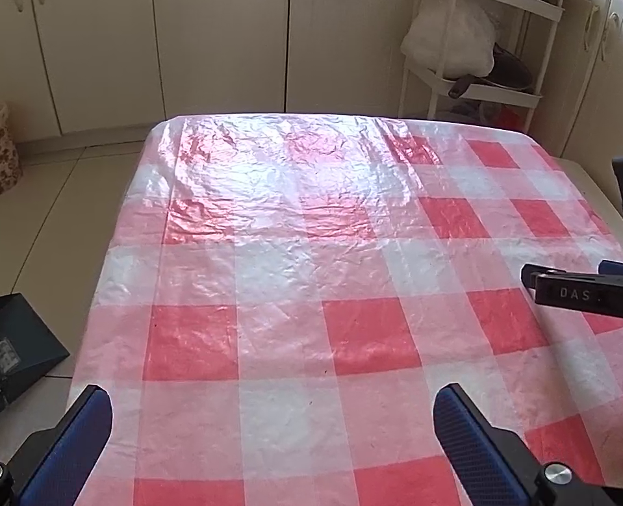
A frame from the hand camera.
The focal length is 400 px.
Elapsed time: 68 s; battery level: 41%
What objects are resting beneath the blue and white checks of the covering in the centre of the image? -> The checks of the covering are red and white rather than blue and white, and nothing beneath it can be seen.
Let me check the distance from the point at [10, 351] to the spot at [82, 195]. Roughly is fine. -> 54 cm
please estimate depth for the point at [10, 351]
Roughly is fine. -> 61 cm
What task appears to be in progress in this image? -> No clear task is evident
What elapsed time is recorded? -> The recorded elapsed time is 68 s.
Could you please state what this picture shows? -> The picture shows a table with a shiny red and white checked cover, with dark gripper fingers in the foreground and pale cabinets and a white shelf behind.
